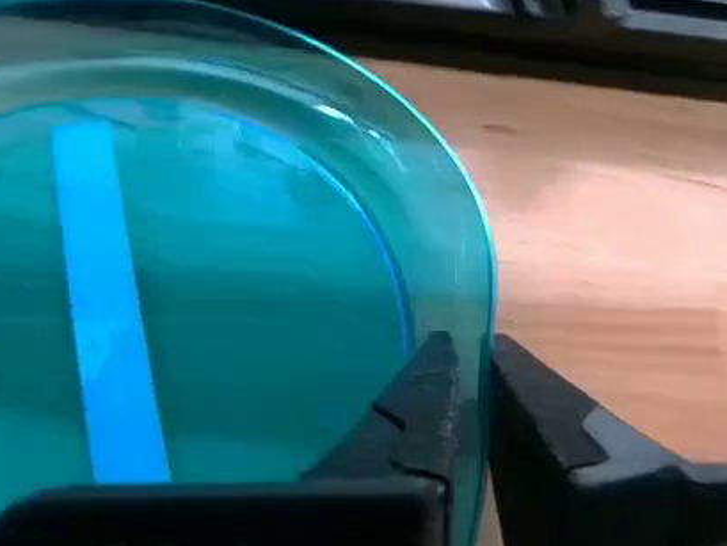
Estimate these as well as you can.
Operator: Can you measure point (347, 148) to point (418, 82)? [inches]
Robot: 1.2 in
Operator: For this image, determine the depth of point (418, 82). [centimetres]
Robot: 14.4 cm
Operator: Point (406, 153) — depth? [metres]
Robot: 0.131 m
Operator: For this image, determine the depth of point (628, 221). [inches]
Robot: 5.1 in
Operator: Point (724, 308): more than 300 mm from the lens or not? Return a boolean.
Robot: false
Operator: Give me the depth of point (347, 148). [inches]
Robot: 5.1 in
